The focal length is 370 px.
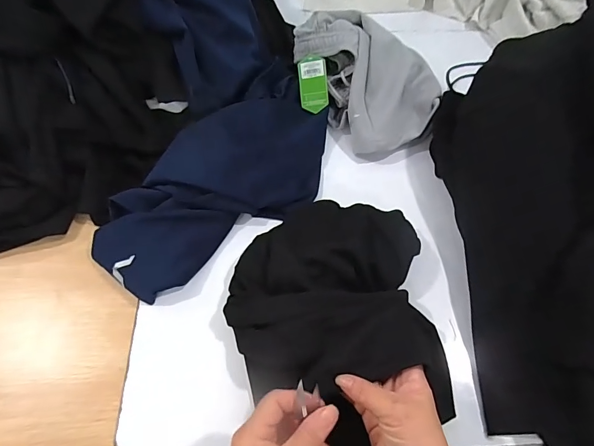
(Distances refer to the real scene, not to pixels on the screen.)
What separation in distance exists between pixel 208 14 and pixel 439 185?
47.4 cm

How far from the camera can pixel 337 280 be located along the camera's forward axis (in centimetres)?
45.0

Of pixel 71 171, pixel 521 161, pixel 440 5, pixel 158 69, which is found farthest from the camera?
pixel 440 5

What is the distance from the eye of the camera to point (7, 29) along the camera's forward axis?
1.654 ft

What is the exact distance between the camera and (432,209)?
0.575 meters

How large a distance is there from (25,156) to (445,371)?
63.4 centimetres

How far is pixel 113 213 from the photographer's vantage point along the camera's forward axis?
1.764 ft

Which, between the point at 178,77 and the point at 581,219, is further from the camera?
the point at 178,77

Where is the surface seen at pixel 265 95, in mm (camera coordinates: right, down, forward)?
(-53, -214, 615)

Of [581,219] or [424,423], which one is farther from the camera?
[581,219]

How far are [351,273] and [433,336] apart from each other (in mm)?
137

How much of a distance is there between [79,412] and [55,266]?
8.19 inches

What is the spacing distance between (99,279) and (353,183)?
0.410m

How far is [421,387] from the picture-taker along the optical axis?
1.046ft

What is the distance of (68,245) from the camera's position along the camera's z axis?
0.549m

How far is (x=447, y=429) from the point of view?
1.438ft

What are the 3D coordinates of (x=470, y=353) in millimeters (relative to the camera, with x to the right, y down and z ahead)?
(219, 164, 462)

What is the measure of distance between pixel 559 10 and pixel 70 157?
914mm

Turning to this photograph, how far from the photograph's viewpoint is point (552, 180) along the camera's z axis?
425 millimetres

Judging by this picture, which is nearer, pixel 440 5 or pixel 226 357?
pixel 226 357

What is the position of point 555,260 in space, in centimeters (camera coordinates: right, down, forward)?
(29.1, 4.2, 41.3)

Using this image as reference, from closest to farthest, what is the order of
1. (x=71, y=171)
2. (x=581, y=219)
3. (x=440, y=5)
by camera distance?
(x=581, y=219) → (x=71, y=171) → (x=440, y=5)

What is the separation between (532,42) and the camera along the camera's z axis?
0.478 meters
